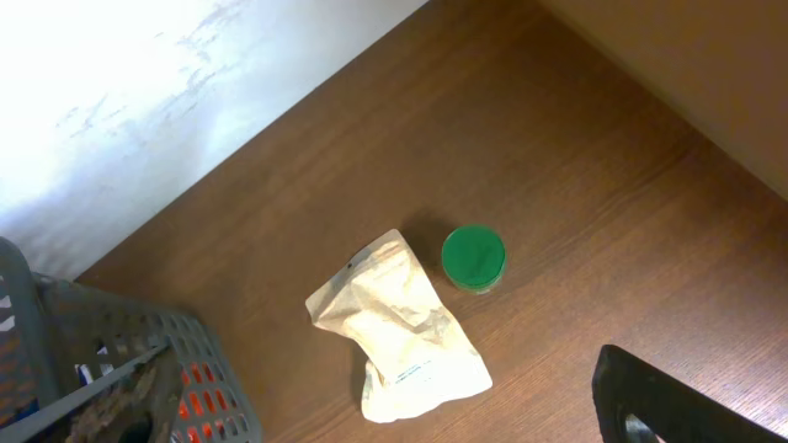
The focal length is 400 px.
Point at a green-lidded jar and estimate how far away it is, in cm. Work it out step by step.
Position in the image: (474, 251)
Endpoints: (474, 225), (474, 292)
Span in the image = 292 − 225 = 67 px
Real span ≈ 6.9 cm
Depth = focal length × real span / span in the image = 400 × 6.9 / 67 = 41.2 cm
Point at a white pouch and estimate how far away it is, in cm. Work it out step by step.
Position in the image: (376, 305)
Endpoints: (345, 267), (435, 406)
Span in the image = √((435 − 345)² + (406 − 267)²) = 166 px
Real span ≈ 19.7 cm
Depth = focal length × real span / span in the image = 400 × 19.7 / 166 = 47.5 cm
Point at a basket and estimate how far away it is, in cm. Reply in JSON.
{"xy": [78, 330], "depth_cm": 32.1}
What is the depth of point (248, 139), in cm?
62.5
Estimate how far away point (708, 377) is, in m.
0.409
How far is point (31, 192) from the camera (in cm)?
48.1
